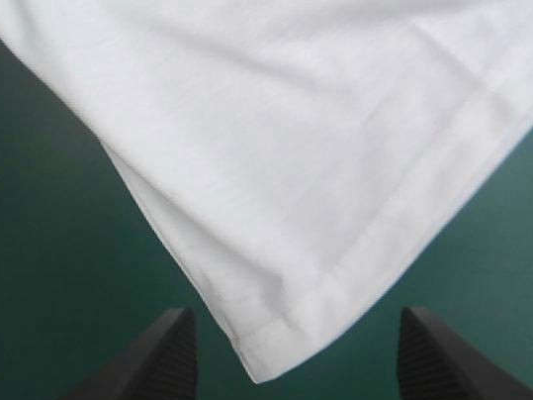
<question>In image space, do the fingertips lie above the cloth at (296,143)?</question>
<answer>no</answer>
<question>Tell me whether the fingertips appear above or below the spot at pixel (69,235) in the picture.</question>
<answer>below</answer>
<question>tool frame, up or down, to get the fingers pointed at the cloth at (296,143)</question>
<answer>up</answer>
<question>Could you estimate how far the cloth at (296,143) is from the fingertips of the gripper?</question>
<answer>0.113 metres</answer>
